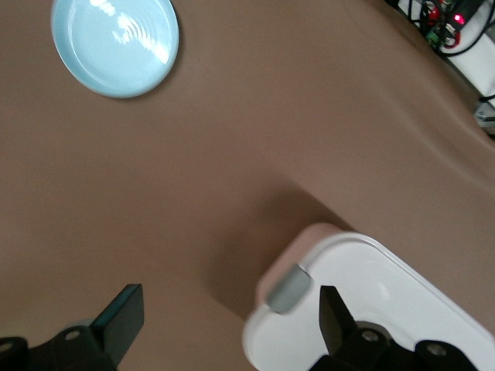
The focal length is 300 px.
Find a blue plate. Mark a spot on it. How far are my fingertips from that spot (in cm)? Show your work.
Where the fingertips would meet: at (231, 302), depth ≈ 16.4 cm
Blue plate: at (117, 45), depth ≈ 45.9 cm
Ahead = object depth − fingertip depth = 45.9 − 16.4 = 29.5 cm
Right of the fingertips ≈ -19.4 cm
Down from the fingertips ≈ -28.3 cm
Distance = √(ahead² + right² + down²) = √(29.5² + (-19.4)² + (-28.3)²) = 45.2 cm
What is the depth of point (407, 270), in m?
0.385
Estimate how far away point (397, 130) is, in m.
0.504
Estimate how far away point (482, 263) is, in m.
0.553
